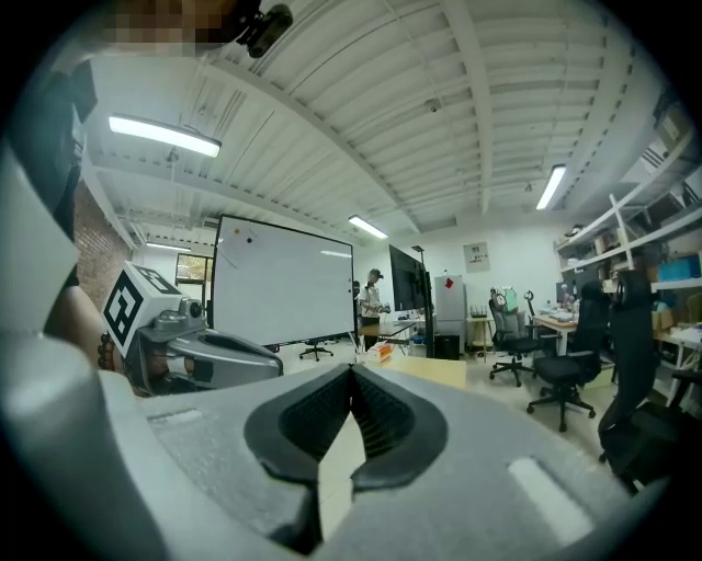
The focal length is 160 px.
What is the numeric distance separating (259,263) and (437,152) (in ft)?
8.036

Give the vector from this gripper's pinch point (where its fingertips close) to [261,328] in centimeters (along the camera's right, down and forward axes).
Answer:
(-61.5, 27.5, 92.2)

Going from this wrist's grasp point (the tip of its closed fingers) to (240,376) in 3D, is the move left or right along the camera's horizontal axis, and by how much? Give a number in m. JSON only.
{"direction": "left", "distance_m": 0.089}

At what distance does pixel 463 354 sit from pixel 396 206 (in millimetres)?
3088

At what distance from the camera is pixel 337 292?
5.032ft

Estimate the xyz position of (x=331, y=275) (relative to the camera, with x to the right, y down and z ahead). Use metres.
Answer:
(-0.187, -0.046, 1.509)

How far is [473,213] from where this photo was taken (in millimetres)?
3012

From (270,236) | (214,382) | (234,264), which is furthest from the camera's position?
(270,236)

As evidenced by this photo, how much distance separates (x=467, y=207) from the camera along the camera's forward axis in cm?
295.2

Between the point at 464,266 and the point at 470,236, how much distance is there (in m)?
0.690

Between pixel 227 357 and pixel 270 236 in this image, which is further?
pixel 270 236

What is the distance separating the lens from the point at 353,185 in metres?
2.465

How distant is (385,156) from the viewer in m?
1.856

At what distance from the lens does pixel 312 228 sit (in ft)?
11.856

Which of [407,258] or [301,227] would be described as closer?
[407,258]

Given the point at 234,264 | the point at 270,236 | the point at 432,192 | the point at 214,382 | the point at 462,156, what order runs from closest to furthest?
1. the point at 214,382
2. the point at 234,264
3. the point at 270,236
4. the point at 462,156
5. the point at 432,192

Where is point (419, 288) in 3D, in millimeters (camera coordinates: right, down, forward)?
(877, 106, 2052)

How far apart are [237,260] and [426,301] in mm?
2014

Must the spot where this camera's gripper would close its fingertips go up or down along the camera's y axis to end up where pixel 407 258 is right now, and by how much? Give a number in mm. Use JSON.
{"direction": "up", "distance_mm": 332}

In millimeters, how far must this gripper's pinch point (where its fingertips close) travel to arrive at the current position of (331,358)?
3328

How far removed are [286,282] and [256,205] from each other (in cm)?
216.8

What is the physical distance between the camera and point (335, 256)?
1561 mm

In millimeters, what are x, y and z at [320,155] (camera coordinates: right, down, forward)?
(-402, -1622, 1806)

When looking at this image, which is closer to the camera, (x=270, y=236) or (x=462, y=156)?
(x=270, y=236)

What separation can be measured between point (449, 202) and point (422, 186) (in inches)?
32.39

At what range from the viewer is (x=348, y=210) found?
10.645 ft

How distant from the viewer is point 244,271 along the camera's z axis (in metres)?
0.990
